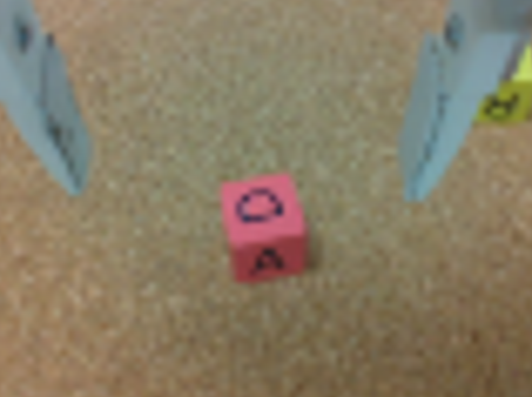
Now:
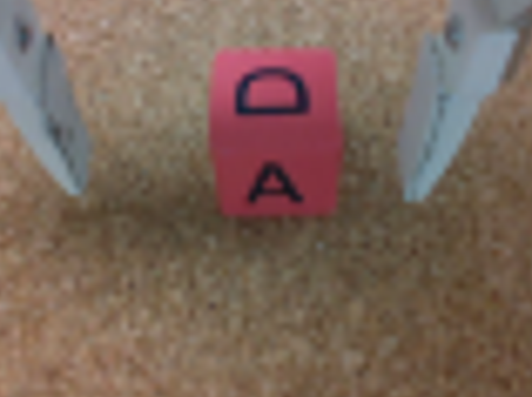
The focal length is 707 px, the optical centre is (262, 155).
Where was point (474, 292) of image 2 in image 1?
[395, 302]
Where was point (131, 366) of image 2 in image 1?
[205, 386]
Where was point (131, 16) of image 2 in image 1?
[144, 163]
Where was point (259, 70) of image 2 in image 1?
[248, 194]
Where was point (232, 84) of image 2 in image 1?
[234, 205]
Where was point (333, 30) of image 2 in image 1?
[278, 151]
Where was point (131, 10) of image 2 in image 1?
[143, 158]
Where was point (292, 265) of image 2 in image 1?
[287, 307]
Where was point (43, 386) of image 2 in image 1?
out of view
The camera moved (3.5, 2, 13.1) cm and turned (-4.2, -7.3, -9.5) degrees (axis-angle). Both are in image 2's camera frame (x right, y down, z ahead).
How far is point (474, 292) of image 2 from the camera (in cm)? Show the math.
Same point in image 1: (395, 302)
Lens distortion: small
With the camera's turn undone = (395, 302) rotated by (4.2, 7.3, 9.5) degrees = (466, 280)
Parallax in y = 280 - 292 = -12 px
Pixels from centre = 280 - 155 = 125 px
Depth = (focal length × move down - pixels from centre × move ahead) / parallax = (707 × 2 - 125 × 13.1) / (-12) = (1414 - 1637.5) / (-12) = -223.5 / (-12) = 18.6 cm
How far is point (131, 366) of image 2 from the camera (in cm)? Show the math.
Same point in image 1: (205, 386)
Lens distortion: small
With the camera's turn undone = (205, 386) rotated by (4.2, 7.3, 9.5) degrees = (263, 324)
Parallax in x = 263 - 131 = 132 px
Pixels from centre = 263 - 262 = 1 px
Depth = (focal length × move right - pixels from centre × move ahead) / parallax = (707 × 3.5 - 1 × 13.1) / 132 = (2474.5 - 13.1) / 132 = 2461.4 / 132 = 18.6 cm
